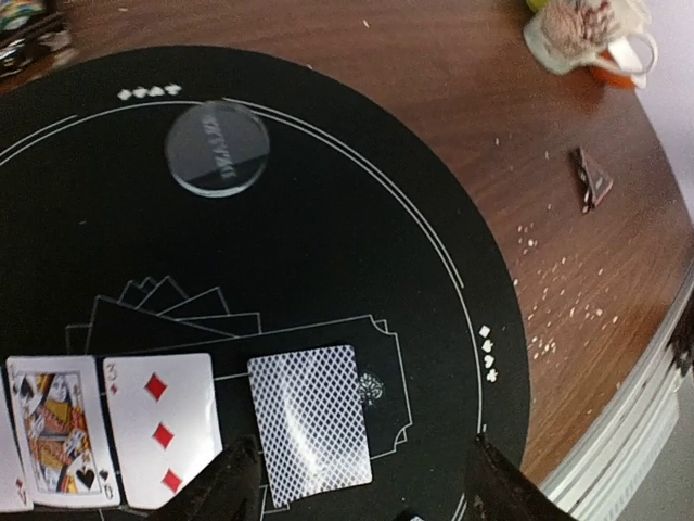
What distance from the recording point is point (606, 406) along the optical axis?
0.936ft

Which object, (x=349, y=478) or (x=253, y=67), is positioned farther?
(x=253, y=67)

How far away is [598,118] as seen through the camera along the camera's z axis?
369 mm

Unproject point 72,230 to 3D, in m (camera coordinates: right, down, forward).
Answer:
(-0.160, -0.023, 0.161)

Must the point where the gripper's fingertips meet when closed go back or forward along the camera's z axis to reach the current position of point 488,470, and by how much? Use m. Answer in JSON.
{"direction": "back", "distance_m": 0.021}

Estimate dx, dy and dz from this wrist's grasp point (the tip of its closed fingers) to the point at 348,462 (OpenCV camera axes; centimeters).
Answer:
(-0.6, 5.8, 9.8)

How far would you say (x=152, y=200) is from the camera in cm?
18.0

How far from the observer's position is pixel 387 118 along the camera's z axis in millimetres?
244

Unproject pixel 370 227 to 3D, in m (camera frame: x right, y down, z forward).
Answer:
(0.008, -0.027, 0.225)

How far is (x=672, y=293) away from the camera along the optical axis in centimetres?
37.5

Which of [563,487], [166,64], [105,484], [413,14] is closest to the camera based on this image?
[105,484]

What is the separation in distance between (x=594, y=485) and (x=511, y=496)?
33.3 centimetres

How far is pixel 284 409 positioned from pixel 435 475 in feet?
0.364

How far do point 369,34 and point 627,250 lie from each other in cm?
35.2

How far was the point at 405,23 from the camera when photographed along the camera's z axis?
0.277 m

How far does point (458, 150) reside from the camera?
26.5cm

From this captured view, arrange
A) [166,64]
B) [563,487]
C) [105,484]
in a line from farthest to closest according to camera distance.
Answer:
1. [563,487]
2. [166,64]
3. [105,484]

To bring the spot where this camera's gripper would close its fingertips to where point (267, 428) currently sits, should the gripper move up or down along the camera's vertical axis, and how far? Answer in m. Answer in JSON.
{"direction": "down", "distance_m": 0.031}

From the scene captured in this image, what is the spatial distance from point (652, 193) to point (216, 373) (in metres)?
0.564

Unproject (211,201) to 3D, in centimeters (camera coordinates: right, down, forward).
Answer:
(-8.2, -4.0, 19.3)

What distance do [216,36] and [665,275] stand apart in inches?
22.39

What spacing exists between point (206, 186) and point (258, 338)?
88mm

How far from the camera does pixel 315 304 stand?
0.204 metres

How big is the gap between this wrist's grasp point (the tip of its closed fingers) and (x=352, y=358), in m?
0.106

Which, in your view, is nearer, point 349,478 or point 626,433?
point 349,478

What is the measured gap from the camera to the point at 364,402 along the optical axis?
204 mm

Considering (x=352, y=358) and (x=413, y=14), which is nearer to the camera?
(x=352, y=358)
